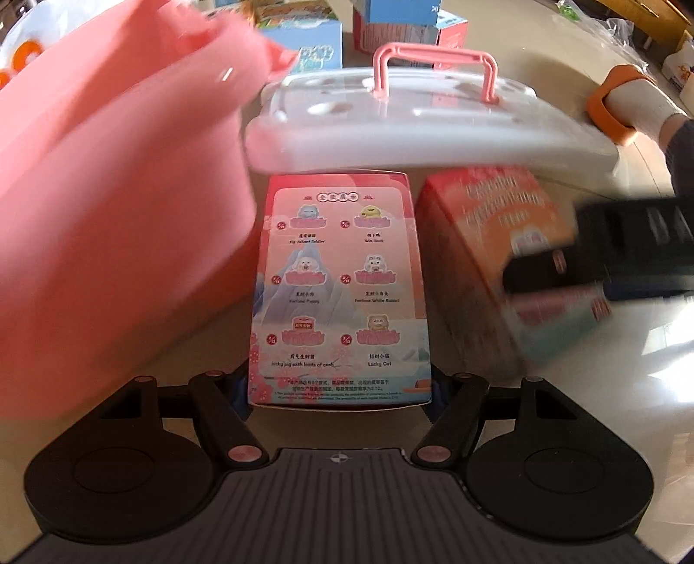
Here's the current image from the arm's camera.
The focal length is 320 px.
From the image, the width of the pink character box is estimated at 6.5 cm.
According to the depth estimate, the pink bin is 6.7 cm from the camera.
